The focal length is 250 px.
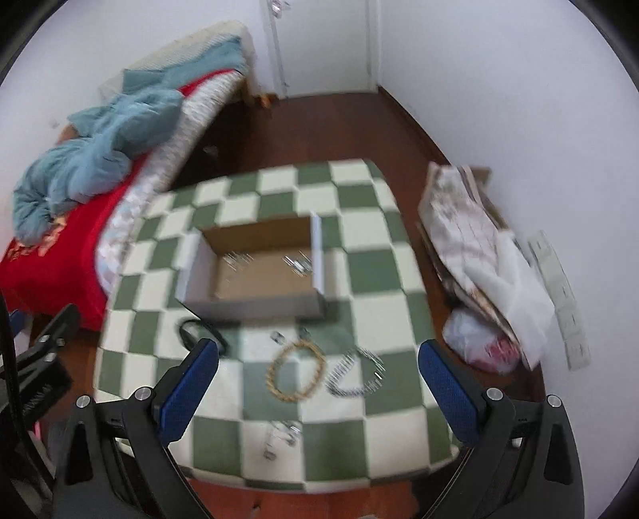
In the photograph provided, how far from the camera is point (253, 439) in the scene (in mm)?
247

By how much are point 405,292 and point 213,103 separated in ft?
4.241

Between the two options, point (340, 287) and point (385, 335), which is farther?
point (340, 287)

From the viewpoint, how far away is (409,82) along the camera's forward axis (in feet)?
4.039

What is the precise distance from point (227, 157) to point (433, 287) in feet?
4.583

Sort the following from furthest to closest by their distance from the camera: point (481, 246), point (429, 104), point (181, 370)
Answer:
point (429, 104)
point (481, 246)
point (181, 370)

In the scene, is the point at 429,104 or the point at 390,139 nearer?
the point at 429,104

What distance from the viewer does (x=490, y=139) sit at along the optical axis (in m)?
0.683

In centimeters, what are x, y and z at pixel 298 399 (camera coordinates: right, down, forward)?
(-2.3, 15.5, 27.0)

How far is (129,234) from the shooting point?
1.594ft

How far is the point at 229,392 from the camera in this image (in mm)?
281

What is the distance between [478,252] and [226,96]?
1.508 metres

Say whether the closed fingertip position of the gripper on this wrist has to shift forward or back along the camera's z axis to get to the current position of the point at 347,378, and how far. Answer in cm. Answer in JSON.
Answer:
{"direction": "forward", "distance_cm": 15.2}

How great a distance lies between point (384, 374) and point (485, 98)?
1041 mm

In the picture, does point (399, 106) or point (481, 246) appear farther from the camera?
point (399, 106)

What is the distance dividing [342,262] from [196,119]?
99.1cm

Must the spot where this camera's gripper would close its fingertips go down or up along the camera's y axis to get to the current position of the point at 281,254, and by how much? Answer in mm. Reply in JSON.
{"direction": "up", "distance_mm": 63}

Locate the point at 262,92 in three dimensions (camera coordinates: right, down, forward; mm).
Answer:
(-520, -1682, 1816)

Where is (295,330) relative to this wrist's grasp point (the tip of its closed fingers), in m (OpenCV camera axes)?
(-0.030, 0.042, 0.191)

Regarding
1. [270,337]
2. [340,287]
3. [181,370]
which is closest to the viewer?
[181,370]

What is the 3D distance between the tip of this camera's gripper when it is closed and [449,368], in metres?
0.070

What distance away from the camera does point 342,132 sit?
1421mm

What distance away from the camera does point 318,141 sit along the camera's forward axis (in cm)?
138.4

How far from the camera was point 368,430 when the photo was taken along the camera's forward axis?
0.244m

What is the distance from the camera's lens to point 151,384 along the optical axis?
28.5 cm

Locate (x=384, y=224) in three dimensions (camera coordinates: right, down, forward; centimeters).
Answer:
(11.3, -8.0, 40.1)

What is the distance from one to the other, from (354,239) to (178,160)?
0.708m
